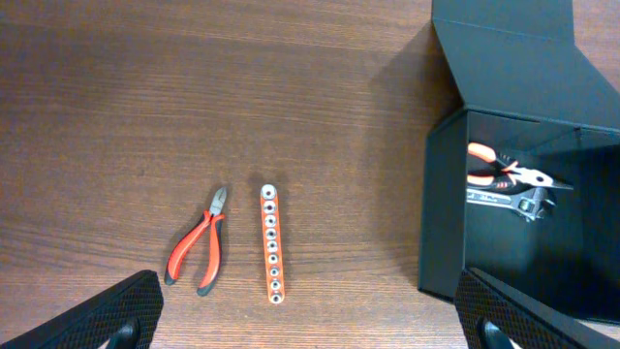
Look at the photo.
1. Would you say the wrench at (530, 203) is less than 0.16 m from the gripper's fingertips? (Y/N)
N
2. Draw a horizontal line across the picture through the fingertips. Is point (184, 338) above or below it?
below
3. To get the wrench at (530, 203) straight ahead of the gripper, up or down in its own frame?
down
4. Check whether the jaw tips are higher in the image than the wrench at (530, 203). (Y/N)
N
